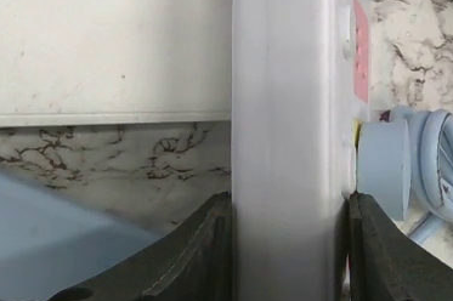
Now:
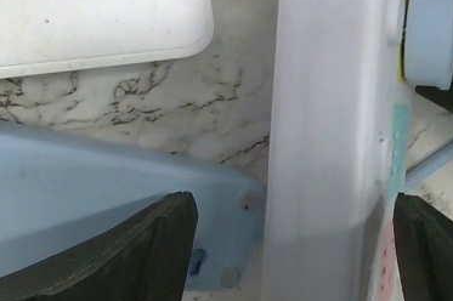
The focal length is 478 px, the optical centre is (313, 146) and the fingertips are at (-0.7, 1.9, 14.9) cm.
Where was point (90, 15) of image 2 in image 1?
[160, 74]
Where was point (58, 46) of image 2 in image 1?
[128, 100]
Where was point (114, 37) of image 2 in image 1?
[176, 95]
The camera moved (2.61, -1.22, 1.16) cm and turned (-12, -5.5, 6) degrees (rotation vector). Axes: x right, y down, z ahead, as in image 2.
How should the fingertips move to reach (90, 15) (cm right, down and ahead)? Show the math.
Match in image 1: (160, 74)
Lens distortion: small
Corrected for the turn = (160, 74) rotated by (12, 5.5, -6) degrees = (191, -15)
Parallax in x = 191 - 90 = 101 px
Pixels from centre = 191 - 313 = -122 px
Depth = (focal length × move right - pixels from centre × move ahead) / parallax = (478 × 2.61 - (-122) × 1.16) / 101 = (1247.58 - (-141.52)) / 101 = 1389.1 / 101 = 13.8 cm
Right of the camera = (x - centre x) × depth / focal length = (90 - 313) × 13.8 / 478 = -6.4 cm
Down from the camera = (y - centre y) × depth / focal length = (15 - 146) × 13.8 / 478 = -3.8 cm
Offset = (right, down, depth) - fingertips = (-6.4, -3.8, 13.8) - (-0.7, 1.9, 14.9) = (-5.7, -5.7, -1.1) cm
Between the fingers? no
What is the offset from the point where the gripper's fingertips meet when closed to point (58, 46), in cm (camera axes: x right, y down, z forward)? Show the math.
Match in image 1: (128, 100)
Lens distortion: small
Corrected for the turn = (128, 100) rotated by (12, 5.5, -6) degrees = (164, 17)
Parallax in x = 164 - 58 = 106 px
Pixels from centre = 164 - 313 = -149 px
Depth = (focal length × move right - pixels from centre × move ahead) / parallax = (478 × 2.61 - (-149) × 1.16) / 106 = (1247.58 - (-172.84)) / 106 = 1420.42 / 106 = 13.4 cm
Right of the camera = (x - centre x) × depth / focal length = (58 - 313) × 13.4 / 478 = -7.1 cm
Down from the camera = (y - centre y) × depth / focal length = (46 - 146) × 13.4 / 478 = -2.8 cm
Offset = (right, down, depth) - fingertips = (-7.1, -2.8, 13.4) - (-0.7, 1.9, 14.9) = (-6.4, -4.7, -1.5) cm
Between the fingers? no
